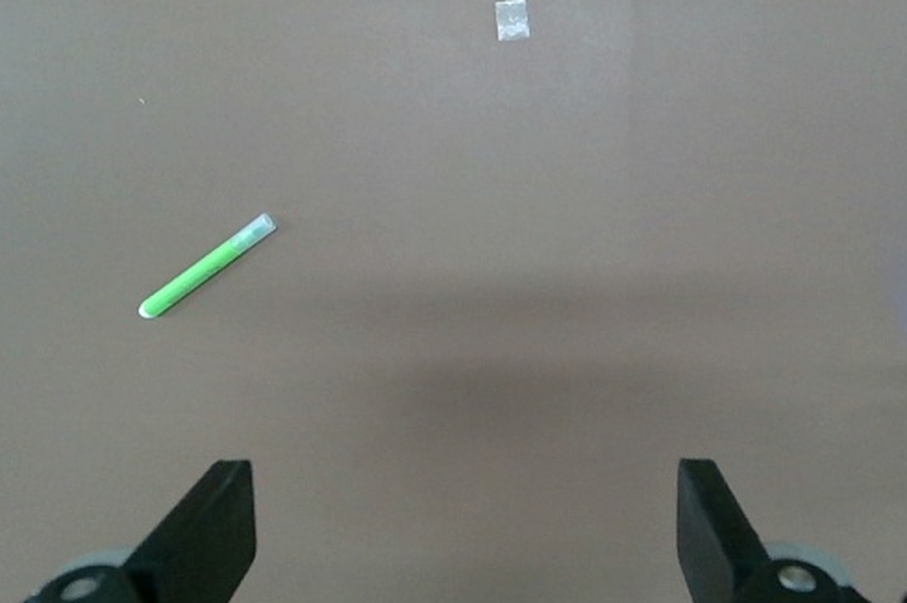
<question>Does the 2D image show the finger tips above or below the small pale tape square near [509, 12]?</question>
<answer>below</answer>
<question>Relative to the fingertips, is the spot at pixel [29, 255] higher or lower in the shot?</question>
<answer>higher</answer>
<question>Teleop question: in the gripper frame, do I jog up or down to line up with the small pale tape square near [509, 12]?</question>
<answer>up</answer>
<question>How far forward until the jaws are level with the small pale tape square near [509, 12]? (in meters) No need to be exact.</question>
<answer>~0.41 meters</answer>
